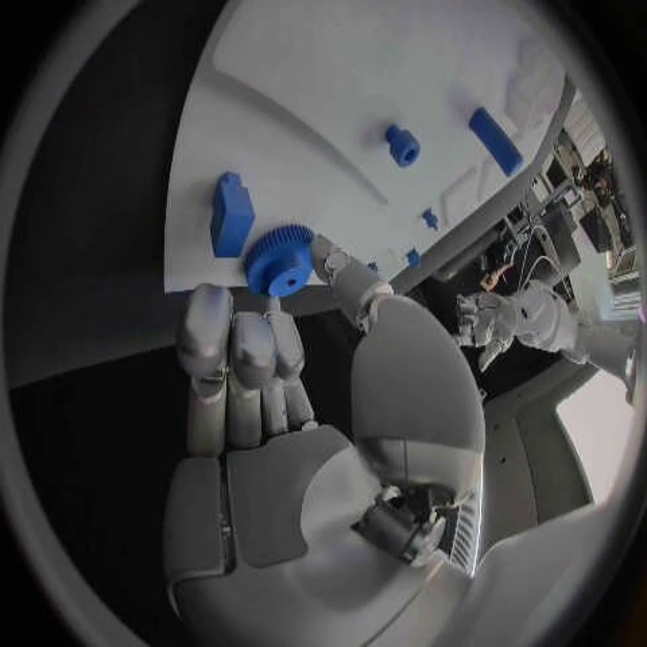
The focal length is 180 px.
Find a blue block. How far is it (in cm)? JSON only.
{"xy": [231, 214], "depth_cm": 6.1}
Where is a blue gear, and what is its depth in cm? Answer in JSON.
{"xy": [279, 260], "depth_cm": 12.3}
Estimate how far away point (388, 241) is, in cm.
21.3
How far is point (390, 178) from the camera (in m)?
0.105
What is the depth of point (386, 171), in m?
0.097
